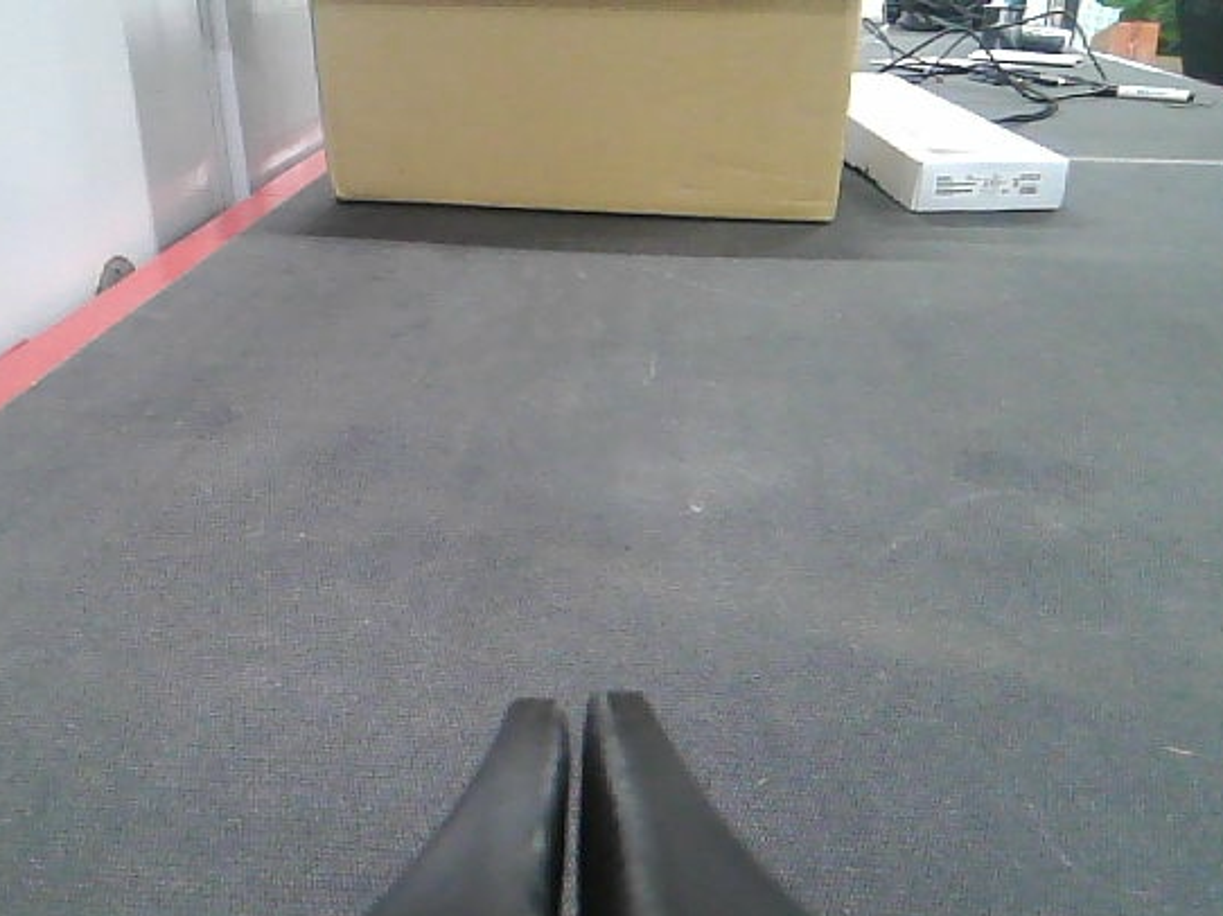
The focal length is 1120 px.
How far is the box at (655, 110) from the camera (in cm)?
96.3
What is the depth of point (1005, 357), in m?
0.693
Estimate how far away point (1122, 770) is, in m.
0.356
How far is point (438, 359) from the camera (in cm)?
68.0
